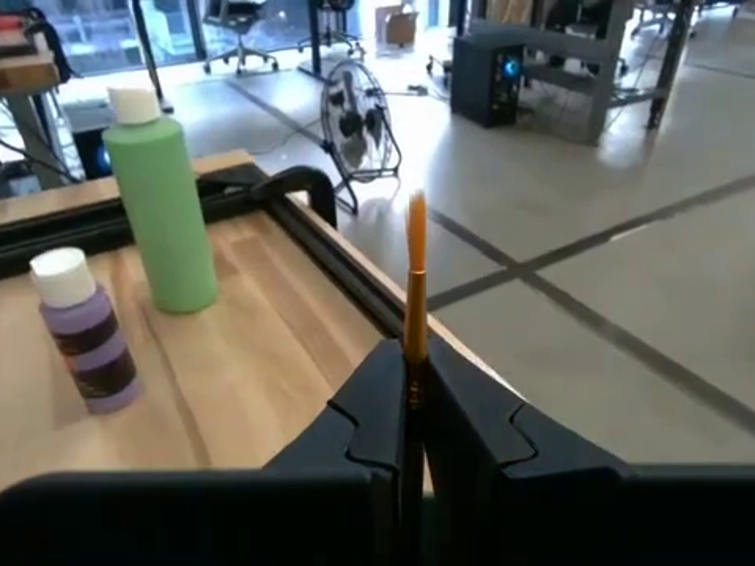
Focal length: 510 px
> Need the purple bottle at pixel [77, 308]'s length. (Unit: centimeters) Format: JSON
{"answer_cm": 10.1}
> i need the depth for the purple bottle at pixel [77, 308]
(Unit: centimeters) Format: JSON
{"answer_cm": 27.0}
